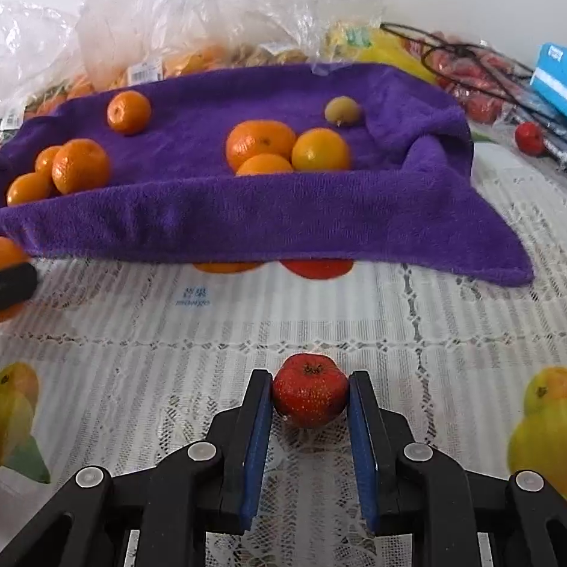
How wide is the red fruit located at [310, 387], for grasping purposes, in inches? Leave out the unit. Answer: 0.9
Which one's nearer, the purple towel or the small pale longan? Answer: purple towel
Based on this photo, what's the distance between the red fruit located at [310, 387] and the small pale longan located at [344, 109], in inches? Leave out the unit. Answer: 8.5
